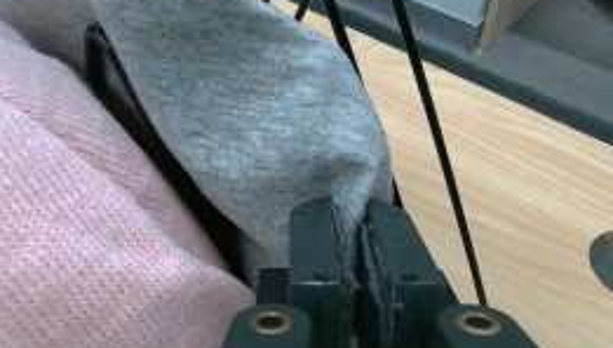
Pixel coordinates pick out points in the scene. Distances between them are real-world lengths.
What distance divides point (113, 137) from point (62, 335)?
0.04 meters

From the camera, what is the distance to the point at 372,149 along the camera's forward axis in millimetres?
106

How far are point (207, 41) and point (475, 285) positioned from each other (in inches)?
8.22

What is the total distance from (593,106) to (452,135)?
109.5 centimetres

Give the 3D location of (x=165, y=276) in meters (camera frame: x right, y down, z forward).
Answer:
(-0.028, 0.020, 0.099)

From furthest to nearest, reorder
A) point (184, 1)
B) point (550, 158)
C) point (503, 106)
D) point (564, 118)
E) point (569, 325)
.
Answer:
point (564, 118), point (503, 106), point (550, 158), point (569, 325), point (184, 1)

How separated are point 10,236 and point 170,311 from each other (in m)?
0.03

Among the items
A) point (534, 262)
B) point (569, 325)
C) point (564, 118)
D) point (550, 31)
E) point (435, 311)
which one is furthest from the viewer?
point (550, 31)

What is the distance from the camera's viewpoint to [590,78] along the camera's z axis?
1.33m

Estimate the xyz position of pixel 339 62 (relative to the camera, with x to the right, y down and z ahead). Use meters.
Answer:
(0.007, -0.023, 0.109)

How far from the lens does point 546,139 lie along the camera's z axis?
344 mm

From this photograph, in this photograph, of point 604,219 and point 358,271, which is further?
point 604,219

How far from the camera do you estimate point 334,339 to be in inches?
2.99

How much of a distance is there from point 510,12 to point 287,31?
1505mm

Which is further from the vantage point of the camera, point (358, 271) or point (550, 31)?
point (550, 31)

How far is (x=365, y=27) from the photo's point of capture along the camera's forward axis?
5.020ft

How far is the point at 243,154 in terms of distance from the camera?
103mm

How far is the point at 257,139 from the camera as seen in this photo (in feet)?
0.34

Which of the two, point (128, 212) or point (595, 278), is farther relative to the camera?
point (595, 278)

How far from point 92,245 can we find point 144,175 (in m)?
0.02

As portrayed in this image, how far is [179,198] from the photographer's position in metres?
0.10

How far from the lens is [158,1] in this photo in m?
0.10

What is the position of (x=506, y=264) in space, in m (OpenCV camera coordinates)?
(0.109, 0.050, 0.277)
